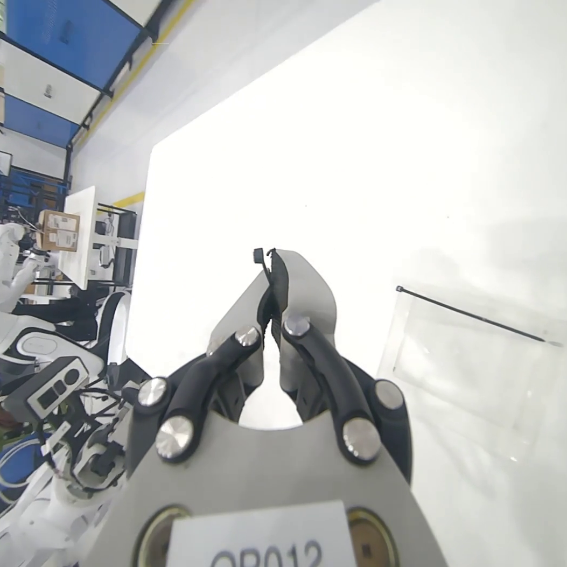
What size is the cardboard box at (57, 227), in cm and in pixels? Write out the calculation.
Actual size ≈ 23.2 cm
Endpoints: (56, 250), (59, 211)
Size in pixels = √((59 - 56)² + (250 - 211)²) = 39 px
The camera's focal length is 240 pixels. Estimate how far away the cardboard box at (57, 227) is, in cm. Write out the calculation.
Depth = focal length · actual size / size in pixels = 240 · 23.2 / 39 = 142.8 cm
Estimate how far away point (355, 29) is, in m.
0.280
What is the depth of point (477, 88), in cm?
20.3
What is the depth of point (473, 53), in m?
0.206
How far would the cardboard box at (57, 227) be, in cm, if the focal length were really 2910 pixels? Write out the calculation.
Depth = focal length · actual size / size in pixels = 2910 · 23.2 / 39 = 1731.1 cm
